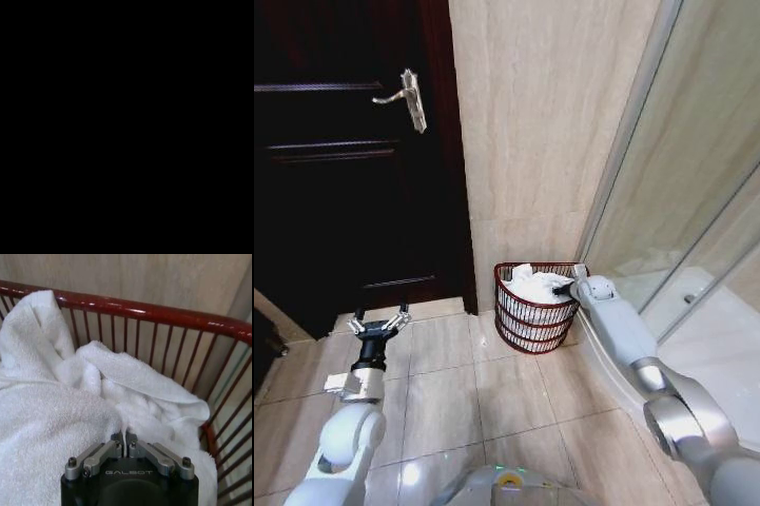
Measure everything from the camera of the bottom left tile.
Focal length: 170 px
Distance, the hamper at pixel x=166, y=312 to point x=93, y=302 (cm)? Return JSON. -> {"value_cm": 8.9}
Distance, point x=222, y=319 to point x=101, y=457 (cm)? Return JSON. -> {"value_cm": 16.6}
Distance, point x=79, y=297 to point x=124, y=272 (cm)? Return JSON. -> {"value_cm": 8.4}
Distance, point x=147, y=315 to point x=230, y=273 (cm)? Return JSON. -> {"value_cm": 14.4}
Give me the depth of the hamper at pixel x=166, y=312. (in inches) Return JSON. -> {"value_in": 8.3}
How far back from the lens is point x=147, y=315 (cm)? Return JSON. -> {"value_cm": 21.0}
